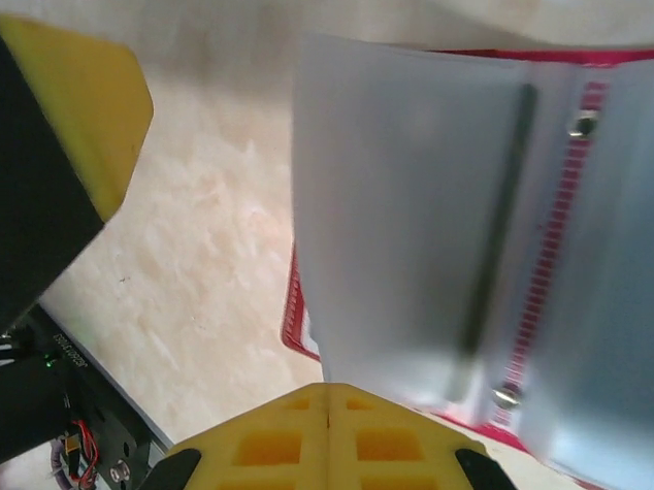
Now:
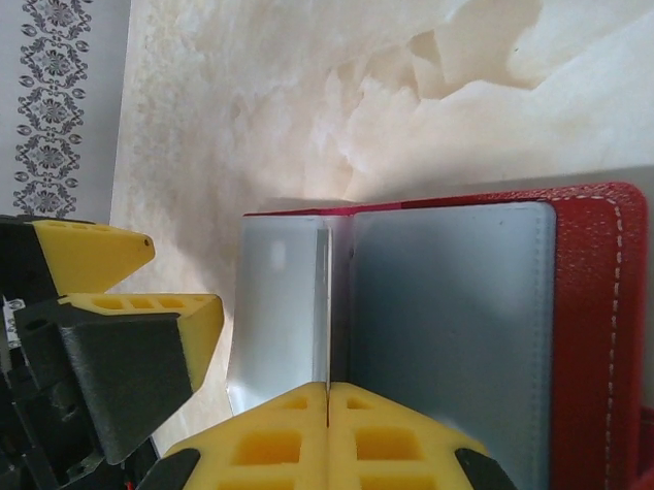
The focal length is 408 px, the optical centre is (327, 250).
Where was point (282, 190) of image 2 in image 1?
[364, 37]
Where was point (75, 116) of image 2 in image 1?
out of view
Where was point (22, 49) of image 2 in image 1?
out of view
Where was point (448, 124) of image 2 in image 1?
out of view
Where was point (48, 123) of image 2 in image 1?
out of view
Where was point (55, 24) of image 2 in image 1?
out of view
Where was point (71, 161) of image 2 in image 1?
out of view
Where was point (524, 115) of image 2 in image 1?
out of view
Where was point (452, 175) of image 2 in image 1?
out of view
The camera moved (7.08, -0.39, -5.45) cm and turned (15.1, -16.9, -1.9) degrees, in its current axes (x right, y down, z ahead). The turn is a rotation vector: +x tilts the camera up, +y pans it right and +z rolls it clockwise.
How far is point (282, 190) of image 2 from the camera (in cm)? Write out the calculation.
Same point in image 1: (364, 37)
Lens distortion: small
Corrected for the turn = (364, 37) rotated by (-15.1, 16.9, 1.9) degrees = (488, 154)
Parallax in x = 488 − 282 = 206 px
Pixels from centre = 488 − 327 = 161 px
Depth = (focal length × move right − pixels from centre × move ahead) / parallax = (408 × 7.08 − 161 × (-5.45)) / 206 = (2888.64 − (-877.45)) / 206 = 3766.09 / 206 = 18.3 cm
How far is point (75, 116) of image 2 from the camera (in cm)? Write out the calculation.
Same point in image 1: out of view, so can't triangulate
Depth by eye ≈ 53.6 cm
